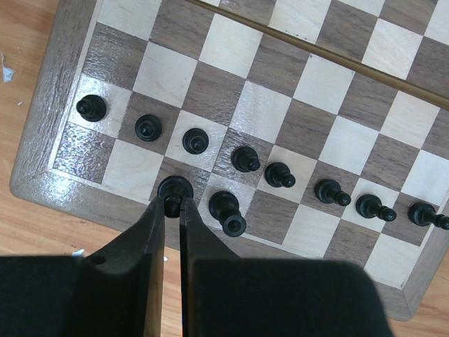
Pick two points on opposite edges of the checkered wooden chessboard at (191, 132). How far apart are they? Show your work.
True size ≈ 22.8 cm
Endpoints: (71, 86), (405, 214)
Apparent size = √((405 - 71)² + (214 - 86)²) = 358 px
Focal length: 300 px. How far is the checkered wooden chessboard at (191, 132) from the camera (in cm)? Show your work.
Distance from the camera = focal length × true size / apparent size = 300 × 22.8 / 358 = 19.1 cm
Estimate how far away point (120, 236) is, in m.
0.096
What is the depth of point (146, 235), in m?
0.095
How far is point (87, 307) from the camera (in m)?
0.036
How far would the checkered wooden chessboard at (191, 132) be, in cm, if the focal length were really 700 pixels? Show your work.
Distance from the camera = focal length × true size / apparent size = 700 × 22.8 / 358 = 44.6 cm
